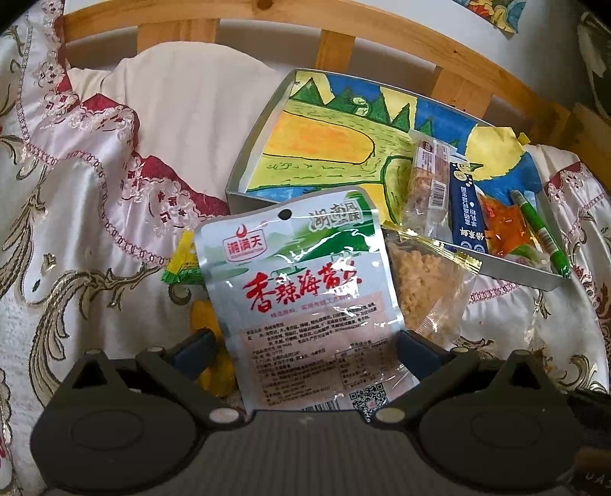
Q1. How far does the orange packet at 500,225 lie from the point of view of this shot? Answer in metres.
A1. 0.243 metres.

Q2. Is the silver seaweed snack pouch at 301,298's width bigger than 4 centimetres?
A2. Yes.

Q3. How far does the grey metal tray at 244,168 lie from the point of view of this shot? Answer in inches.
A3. 9.0 inches.

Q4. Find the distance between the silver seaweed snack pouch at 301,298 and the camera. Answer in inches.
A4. 5.4 inches.

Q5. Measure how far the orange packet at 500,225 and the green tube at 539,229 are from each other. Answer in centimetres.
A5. 5.3 centimetres.

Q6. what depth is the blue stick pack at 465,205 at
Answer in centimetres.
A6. 25.0 centimetres.

